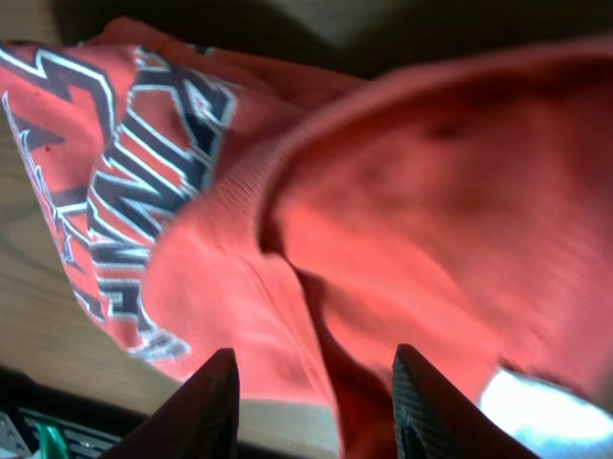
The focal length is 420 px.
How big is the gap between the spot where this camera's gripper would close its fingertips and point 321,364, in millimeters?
49

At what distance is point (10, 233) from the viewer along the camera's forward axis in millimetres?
271

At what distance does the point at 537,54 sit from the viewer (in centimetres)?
11.8

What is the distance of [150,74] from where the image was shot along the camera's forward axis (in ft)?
0.44

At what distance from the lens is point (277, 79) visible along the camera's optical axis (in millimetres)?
148

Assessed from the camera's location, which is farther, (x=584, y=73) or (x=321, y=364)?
(x=321, y=364)

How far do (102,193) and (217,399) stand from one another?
0.10 meters

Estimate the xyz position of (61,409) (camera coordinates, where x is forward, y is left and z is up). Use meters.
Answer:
(0.358, 0.210, -0.156)

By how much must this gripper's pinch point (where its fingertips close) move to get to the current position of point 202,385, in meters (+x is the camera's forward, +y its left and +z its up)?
(-0.021, 0.020, 0.007)

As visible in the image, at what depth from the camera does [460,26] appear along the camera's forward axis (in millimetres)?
134

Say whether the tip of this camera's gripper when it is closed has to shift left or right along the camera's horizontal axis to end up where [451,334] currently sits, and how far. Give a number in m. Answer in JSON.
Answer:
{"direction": "right", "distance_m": 0.045}

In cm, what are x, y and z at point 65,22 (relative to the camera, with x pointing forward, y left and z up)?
(18.1, 10.5, 9.1)

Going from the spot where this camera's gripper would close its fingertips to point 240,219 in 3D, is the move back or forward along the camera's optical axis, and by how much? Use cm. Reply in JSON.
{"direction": "forward", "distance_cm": 2.5}

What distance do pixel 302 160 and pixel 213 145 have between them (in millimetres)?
32

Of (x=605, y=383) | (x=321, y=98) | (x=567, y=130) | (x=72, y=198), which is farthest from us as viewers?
(x=605, y=383)

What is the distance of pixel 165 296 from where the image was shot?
138mm

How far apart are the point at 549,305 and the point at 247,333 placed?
0.320 ft

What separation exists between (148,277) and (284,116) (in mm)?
69

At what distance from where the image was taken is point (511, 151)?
117mm

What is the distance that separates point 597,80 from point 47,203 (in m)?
0.20

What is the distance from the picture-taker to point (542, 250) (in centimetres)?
12.0

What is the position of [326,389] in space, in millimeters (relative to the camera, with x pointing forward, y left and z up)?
(149, -7, -58)

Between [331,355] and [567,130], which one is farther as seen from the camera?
[331,355]

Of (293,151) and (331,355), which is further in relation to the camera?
(331,355)

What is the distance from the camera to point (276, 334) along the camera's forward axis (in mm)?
142

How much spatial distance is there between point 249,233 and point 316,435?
0.659ft

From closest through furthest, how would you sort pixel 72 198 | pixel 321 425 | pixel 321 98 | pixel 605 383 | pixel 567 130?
pixel 567 130 → pixel 321 98 → pixel 72 198 → pixel 605 383 → pixel 321 425
